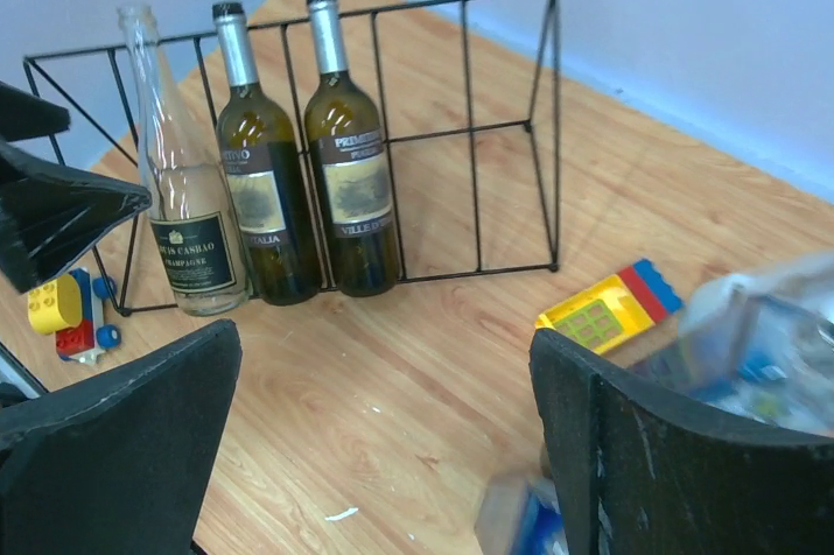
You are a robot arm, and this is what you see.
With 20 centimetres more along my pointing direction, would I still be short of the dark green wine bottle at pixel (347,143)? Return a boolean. True
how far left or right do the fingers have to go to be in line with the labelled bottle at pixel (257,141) Left: 13.0 centimetres
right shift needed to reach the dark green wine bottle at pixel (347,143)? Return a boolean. False
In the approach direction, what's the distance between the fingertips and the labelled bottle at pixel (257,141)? Roughly 30.8 centimetres
